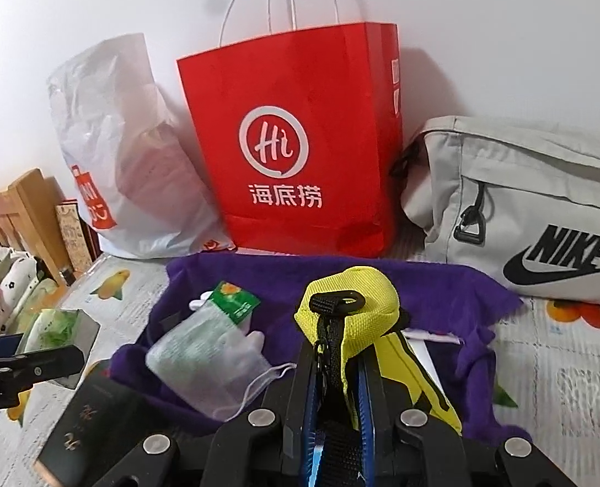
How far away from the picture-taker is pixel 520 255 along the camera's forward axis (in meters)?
0.28

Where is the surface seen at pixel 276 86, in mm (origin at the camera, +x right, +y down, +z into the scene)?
(-27, -159, 317)

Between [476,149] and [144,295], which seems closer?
[476,149]

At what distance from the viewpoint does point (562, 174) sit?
9.80 inches

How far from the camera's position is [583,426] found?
0.595 ft

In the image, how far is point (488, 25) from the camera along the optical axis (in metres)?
0.29

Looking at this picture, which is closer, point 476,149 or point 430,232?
point 476,149

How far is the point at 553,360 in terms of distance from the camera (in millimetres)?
244

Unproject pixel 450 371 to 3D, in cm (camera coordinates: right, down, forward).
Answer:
(12.3, 10.5, 24.6)

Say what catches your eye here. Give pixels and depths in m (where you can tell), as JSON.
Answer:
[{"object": "clear mesh bag", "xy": [209, 364]}, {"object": "yellow pouch", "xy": [358, 310], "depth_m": 0.111}]

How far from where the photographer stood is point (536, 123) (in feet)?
0.96

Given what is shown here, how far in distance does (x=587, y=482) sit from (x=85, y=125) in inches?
25.23

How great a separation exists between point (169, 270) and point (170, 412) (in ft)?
0.67

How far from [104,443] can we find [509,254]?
0.40 metres

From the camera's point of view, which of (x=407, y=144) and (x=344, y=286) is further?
(x=407, y=144)

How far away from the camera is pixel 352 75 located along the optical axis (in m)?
0.28

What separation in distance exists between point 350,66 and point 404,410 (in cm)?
29.0

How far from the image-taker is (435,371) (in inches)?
9.73
